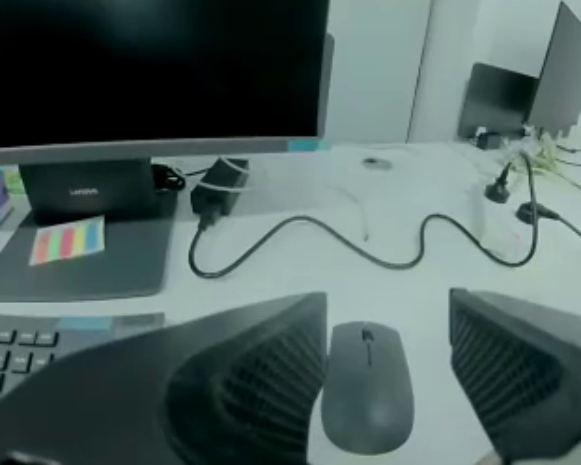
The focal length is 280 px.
Which object, the spot at pixel [456, 279] or the spot at pixel [466, 357], has more distance to the camera?
The spot at pixel [456, 279]
From where the camera stands, is the spot at pixel [372, 137] or the spot at pixel [481, 288] closer?
The spot at pixel [481, 288]
Distance from camera to the spot at pixel [432, 385]: does it exceed 37 cm? Return a boolean.
False
